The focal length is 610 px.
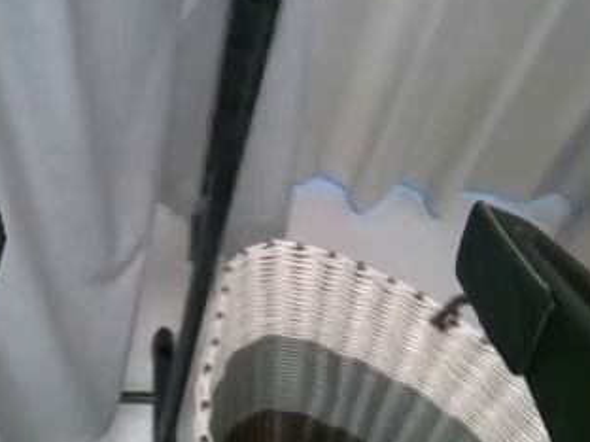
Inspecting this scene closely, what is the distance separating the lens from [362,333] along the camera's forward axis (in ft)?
2.392

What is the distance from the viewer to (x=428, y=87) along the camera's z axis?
1.244 m

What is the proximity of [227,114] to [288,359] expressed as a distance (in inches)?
15.70

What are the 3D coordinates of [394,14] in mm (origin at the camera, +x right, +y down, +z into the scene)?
(168, -365, 1126)

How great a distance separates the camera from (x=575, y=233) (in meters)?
1.477

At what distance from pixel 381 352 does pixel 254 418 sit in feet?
0.753

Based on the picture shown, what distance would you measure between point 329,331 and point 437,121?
0.707 metres

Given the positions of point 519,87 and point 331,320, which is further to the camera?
point 519,87

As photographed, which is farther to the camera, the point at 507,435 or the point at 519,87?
the point at 519,87

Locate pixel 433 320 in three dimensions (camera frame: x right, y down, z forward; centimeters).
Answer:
(14.0, 10.4, 66.5)

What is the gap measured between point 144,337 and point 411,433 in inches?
18.04

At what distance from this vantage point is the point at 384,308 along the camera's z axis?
693mm

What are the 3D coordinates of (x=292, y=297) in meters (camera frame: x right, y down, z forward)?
(-0.007, 0.091, 0.734)

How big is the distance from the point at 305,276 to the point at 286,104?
0.763 feet

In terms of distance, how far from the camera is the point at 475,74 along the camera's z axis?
1.233m

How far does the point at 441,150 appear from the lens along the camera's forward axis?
54.36 inches

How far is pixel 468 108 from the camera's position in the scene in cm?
130.0

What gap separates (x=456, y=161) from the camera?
140.9 centimetres

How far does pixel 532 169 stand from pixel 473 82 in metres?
0.316

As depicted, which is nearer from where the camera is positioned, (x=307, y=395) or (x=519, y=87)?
(x=307, y=395)

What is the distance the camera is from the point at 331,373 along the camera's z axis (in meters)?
0.791
